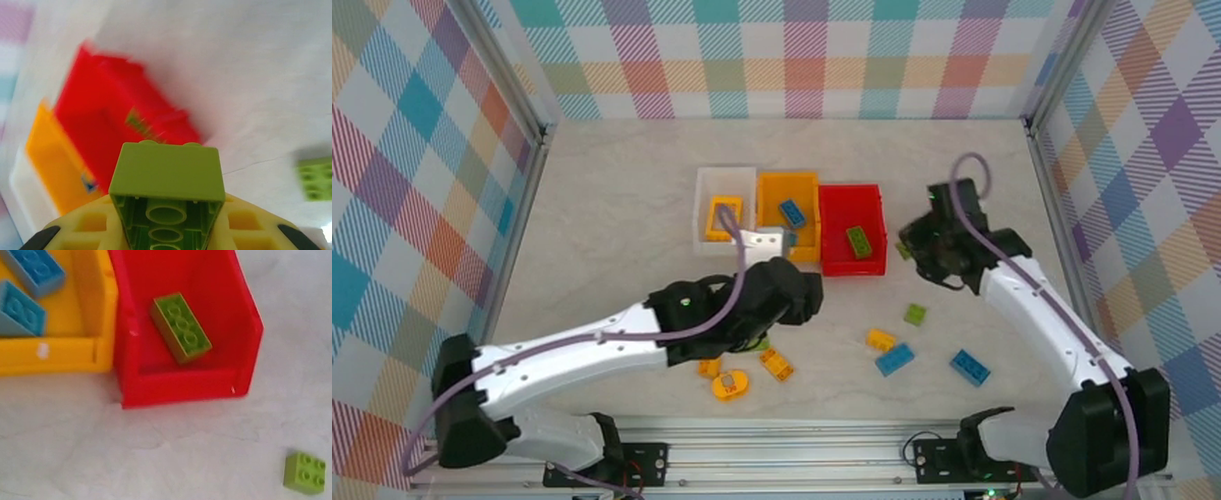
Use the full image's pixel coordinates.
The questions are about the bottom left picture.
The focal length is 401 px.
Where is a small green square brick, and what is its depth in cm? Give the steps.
Location: (305, 471)
Opposite edges: (284, 471), (325, 474)
Size in pixels = √((325 − 284)² + (474 − 471)²) = 41 px
True size ≈ 3.7 cm
Distance = focal length × true size ÷ size in pixels = 401 × 3.7 ÷ 41 = 36.2 cm
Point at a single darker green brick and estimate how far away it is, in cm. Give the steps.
Location: (181, 325)
Opposite edges: (161, 297), (197, 357)
Size in pixels = √((197 − 161)² + (357 − 297)²) = 70 px
True size ≈ 6.9 cm
Distance = focal length × true size ÷ size in pixels = 401 × 6.9 ÷ 70 = 39.5 cm
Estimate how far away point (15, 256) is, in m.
0.352
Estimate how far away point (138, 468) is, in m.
0.337
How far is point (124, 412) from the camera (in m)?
0.352
